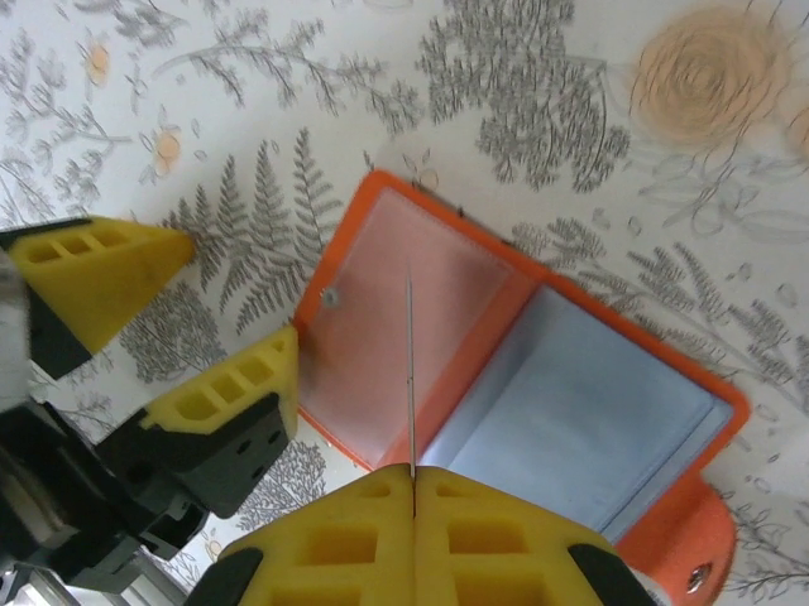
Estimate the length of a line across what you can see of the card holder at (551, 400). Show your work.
Actual span ≈ 16.7 cm
Edge pixels: (310, 284), (726, 510)
Span in pixels = √((726 - 310)² + (510 - 284)²) = 473 px
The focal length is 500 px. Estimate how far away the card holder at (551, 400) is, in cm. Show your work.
Distance = focal length · actual span / span in pixels = 500 · 16.7 / 473 = 17.7 cm
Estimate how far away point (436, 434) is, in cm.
18.8
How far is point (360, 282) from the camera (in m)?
0.20
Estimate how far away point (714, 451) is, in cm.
15.4
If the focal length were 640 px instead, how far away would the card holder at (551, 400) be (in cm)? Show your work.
Distance = focal length · actual span / span in pixels = 640 · 16.7 / 473 = 22.6 cm
